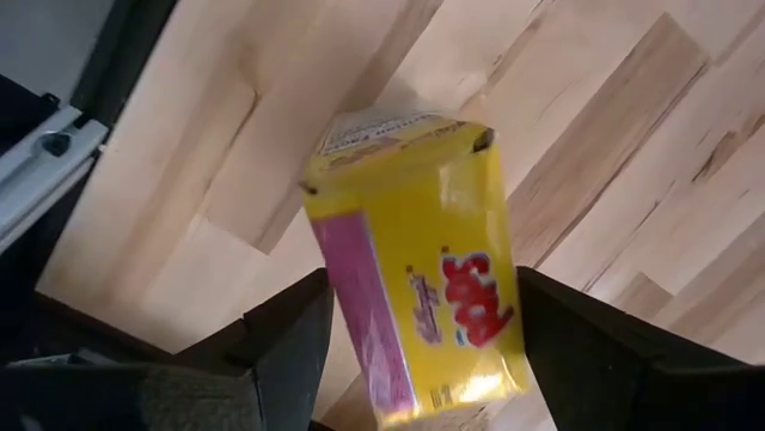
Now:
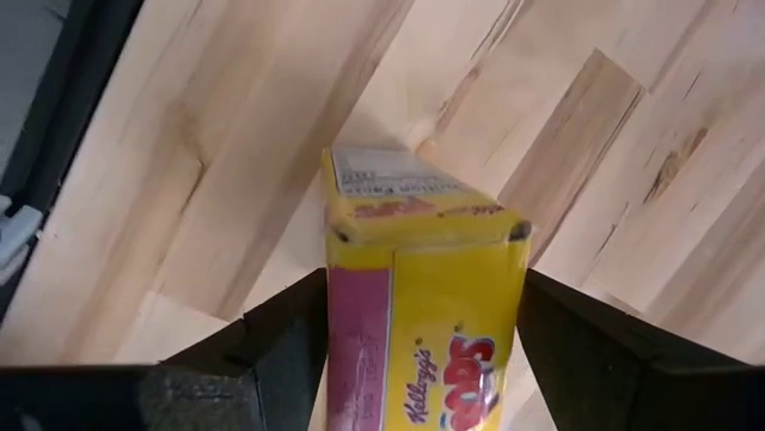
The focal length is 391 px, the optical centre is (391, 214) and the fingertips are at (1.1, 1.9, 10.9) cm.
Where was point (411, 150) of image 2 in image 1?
[460, 102]
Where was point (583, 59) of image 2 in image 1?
[651, 22]
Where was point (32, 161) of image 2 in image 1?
[102, 76]
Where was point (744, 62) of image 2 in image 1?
out of view
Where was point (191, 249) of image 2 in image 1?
[238, 177]
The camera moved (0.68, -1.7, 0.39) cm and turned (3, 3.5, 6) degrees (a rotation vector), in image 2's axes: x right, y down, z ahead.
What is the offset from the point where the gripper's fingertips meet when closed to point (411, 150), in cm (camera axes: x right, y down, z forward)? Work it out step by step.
In image 1: (460, 102)
Lens distortion: small
With the camera's turn undone = (460, 102) rotated by (-3, -3.5, -6) degrees = (424, 119)
Shift in y = 119 - 150 = -31 px
Pixels from centre = 119 - 214 = -95 px
Depth = (focal length × move down - pixels from centre × move ahead) / shift = (391 × (-1.7) - (-95) × 0.39) / (-31) = (-664.7 - (-37.05)) / (-31) = -627.65 / (-31) = 20.2 cm
Right of the camera = (x - centre x) × depth / focal length = (411 - 391) × 20.2 / 391 = 1.0 cm
Down from the camera = (y - centre y) × depth / focal length = (150 - 214) × 20.2 / 391 = -3.3 cm
Offset = (right, down, depth) - fingertips = (1.0, -3.3, 20.2) - (1.1, 1.9, 10.9) = (-0.1, -5.2, 9.3) cm
Between the fingers? no
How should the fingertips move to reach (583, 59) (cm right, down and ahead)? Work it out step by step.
In image 1: (651, 22)
Lens distortion: small
With the camera's turn undone = (651, 22) rotated by (-3, -3.5, -6) degrees = (593, 30)
Shift in y = 30 - 59 = -29 px
Pixels from centre = 30 - 214 = -184 px
Depth = (focal length × move down - pixels from centre × move ahead) / shift = (391 × (-1.7) - (-184) × 0.39) / (-29) = (-664.7 - (-71.76)) / (-29) = -592.94 / (-29) = 20.4 cm
Right of the camera ≈ 10.2 cm
Down from the camera ≈ -8.2 cm
Offset = (right, down, depth) - fingertips = (10.2, -8.2, 20.4) - (1.1, 1.9, 10.9) = (9.1, -10.1, 9.5) cm
Between the fingers? no
